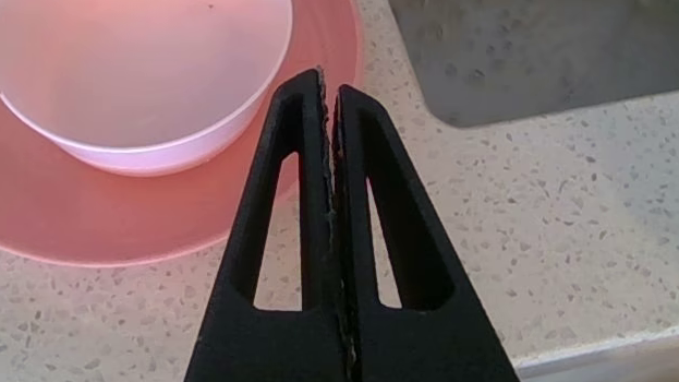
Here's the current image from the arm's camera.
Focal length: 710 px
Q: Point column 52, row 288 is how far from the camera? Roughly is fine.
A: 28 centimetres.
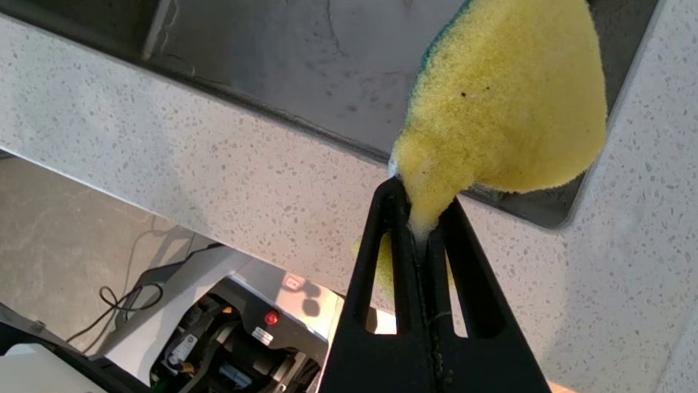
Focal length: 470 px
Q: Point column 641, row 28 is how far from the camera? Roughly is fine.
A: 34 centimetres.
